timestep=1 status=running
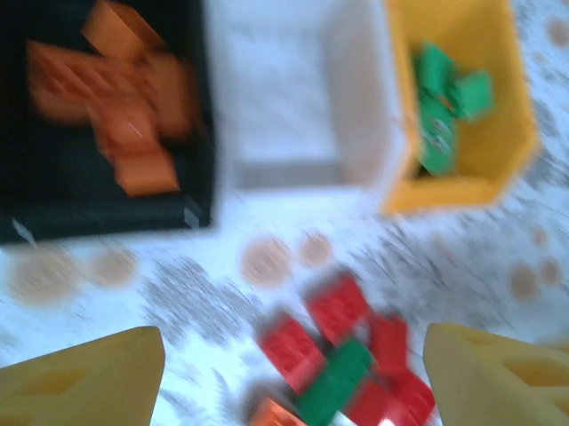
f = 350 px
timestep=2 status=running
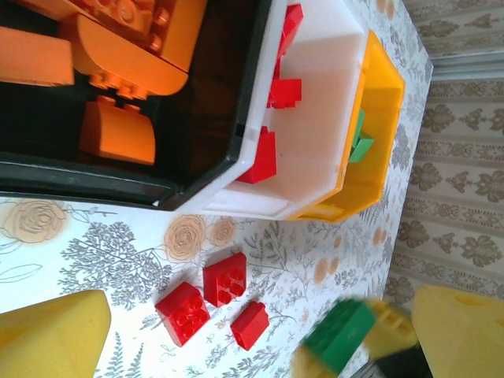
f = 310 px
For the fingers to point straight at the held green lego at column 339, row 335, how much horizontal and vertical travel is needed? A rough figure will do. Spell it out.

right by sixty-one millimetres, down by one hundred twenty-three millimetres

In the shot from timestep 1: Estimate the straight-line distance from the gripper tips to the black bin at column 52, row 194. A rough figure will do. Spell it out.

two hundred ten millimetres

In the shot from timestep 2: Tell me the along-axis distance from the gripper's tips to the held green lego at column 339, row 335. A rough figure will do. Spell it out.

eighty-six millimetres

